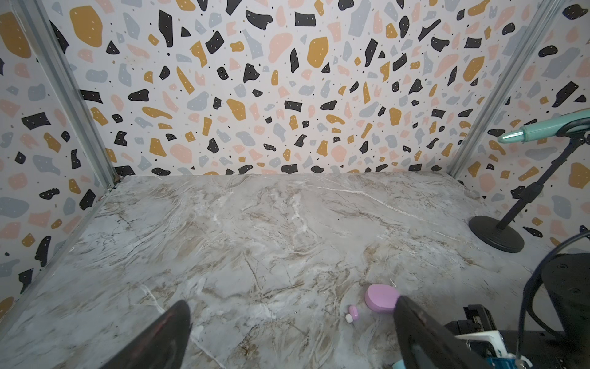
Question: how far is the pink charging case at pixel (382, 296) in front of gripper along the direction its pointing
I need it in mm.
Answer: About 183 millimetres.

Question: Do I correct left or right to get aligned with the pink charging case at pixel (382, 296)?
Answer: Right.

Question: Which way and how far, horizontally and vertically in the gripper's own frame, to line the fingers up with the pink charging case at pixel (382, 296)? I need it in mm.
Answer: Right by 160 millimetres; down by 220 millimetres.

